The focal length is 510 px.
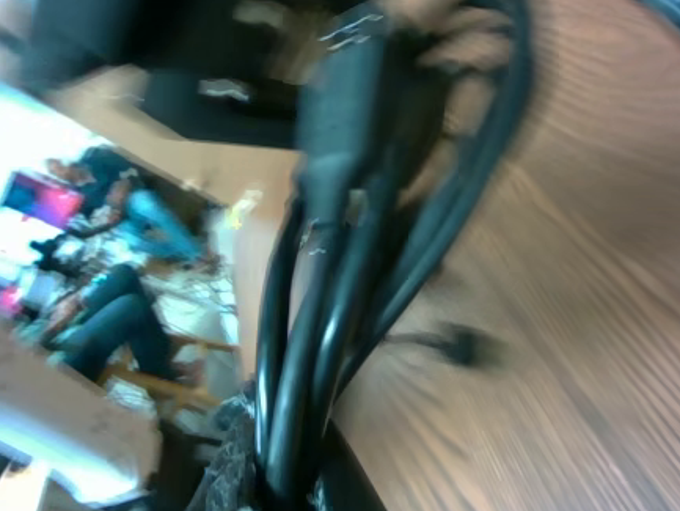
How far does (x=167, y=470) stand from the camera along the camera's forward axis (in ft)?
1.376

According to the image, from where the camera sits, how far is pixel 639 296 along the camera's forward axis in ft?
1.023

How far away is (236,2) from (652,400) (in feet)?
0.941

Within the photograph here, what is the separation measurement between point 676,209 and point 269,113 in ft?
0.927

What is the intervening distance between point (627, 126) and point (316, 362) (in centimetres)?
36.1

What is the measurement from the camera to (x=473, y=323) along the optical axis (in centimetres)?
40.0

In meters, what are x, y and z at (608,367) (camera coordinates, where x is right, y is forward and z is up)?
(0.157, 0.309, -0.065)

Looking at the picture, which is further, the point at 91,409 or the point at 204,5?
the point at 91,409

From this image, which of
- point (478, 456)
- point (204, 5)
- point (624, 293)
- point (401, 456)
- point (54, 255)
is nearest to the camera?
point (204, 5)

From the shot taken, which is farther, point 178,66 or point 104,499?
point 104,499

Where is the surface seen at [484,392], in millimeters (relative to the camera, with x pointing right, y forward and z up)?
(101, 366, -96)

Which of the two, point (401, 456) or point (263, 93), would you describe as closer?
point (263, 93)

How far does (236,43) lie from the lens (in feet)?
0.420

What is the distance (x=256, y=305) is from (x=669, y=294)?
1.686 ft

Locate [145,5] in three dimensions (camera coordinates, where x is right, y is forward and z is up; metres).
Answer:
(-0.044, 0.112, 0.057)

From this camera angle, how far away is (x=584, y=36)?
1.434ft

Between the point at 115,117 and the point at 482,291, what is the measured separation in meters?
0.632

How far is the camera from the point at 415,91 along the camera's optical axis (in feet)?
0.440

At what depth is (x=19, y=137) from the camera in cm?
305.3

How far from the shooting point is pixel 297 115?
0.143m

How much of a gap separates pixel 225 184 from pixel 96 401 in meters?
0.574

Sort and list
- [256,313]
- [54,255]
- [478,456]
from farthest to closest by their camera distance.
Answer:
[54,255], [256,313], [478,456]

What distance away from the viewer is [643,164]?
34.7cm
